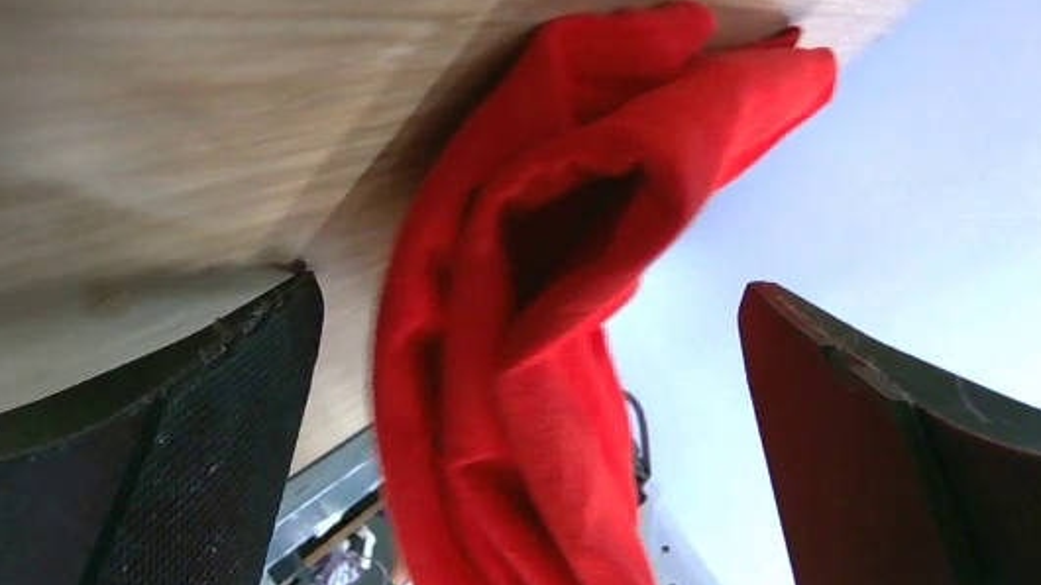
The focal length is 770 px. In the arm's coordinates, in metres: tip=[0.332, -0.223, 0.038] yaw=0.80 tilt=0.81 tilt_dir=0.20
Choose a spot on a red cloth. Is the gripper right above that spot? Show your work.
Red cloth: at (617, 122)
Spot straight below the gripper: (443, 175)
Offset right in the image: about 0.020 m
Offset up in the image: about 0.042 m
Image right, in the arm's axes = (cos(yaw), sin(yaw)) = (cos(0.80), sin(0.80)) = (0.697, 0.717)
Image up, in the arm's axes = (-sin(yaw), cos(yaw)) = (-0.717, 0.697)
Move = offset right * image right + offset up * image up = 0.020 * (0.697, 0.717) + 0.042 * (-0.717, 0.697) = (-0.016, 0.044) m
New position = tip + move = (0.332, -0.223) + (-0.016, 0.044) = (0.316, -0.179) m
Length of the move = sqrt((-0.016)^2 + 0.044^2) = 0.047 m
Lined up (within 0.02 m)? 0.047 >= 0.02, so no
